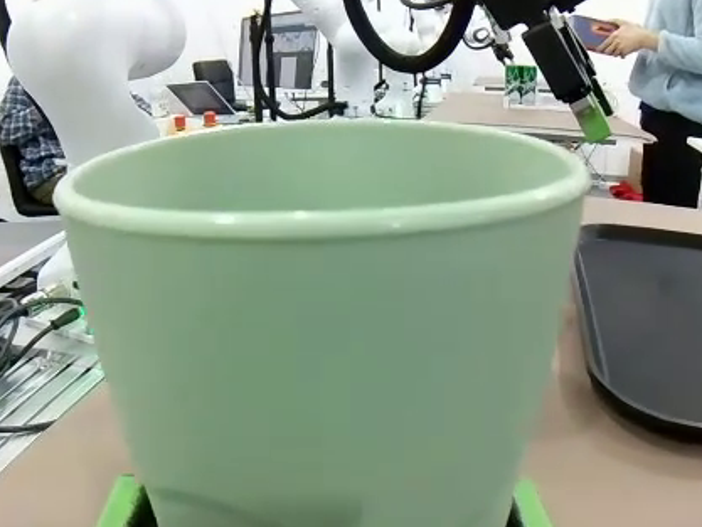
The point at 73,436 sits 283mm from the camera.
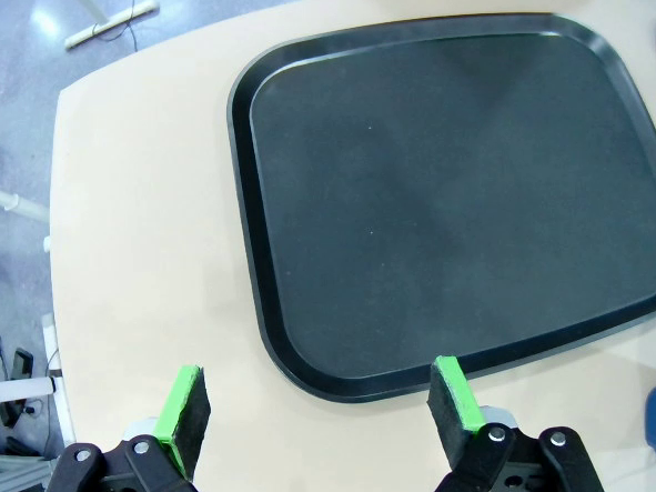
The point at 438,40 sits 290mm from the camera.
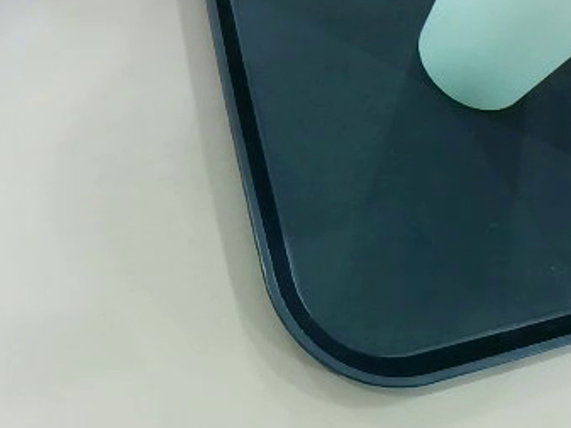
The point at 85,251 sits 269mm from the camera.
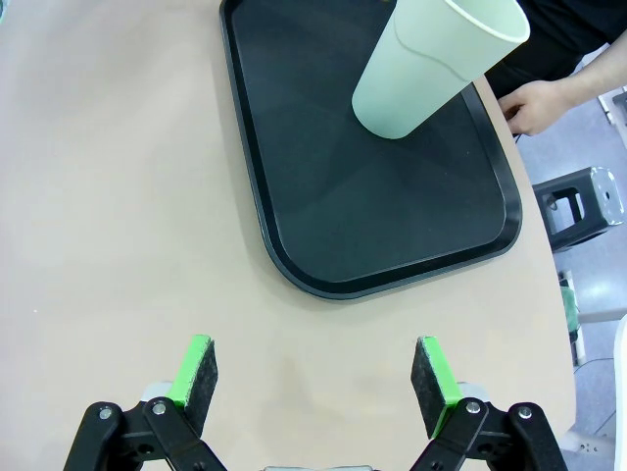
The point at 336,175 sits 296mm from the camera.
